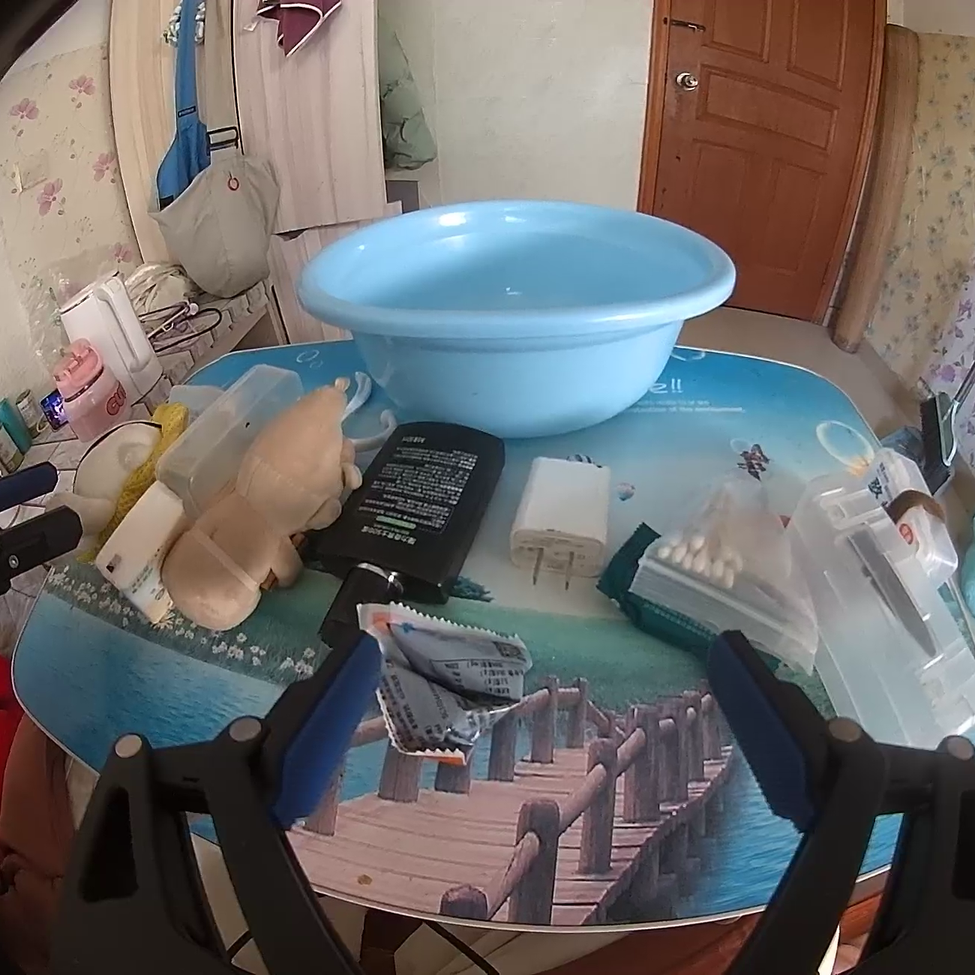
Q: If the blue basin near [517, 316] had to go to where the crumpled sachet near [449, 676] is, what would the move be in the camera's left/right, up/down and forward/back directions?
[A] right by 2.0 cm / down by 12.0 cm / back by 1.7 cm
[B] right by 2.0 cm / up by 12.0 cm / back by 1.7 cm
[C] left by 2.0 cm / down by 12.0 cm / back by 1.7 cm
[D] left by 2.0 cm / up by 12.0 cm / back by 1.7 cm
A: [C]
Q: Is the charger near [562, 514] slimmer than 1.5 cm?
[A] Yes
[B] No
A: [B]
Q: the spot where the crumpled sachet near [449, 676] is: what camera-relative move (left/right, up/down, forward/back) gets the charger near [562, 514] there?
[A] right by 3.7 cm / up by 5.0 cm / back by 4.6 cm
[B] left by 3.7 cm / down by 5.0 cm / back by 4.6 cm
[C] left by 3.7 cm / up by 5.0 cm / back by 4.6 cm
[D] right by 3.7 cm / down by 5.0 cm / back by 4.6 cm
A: [B]
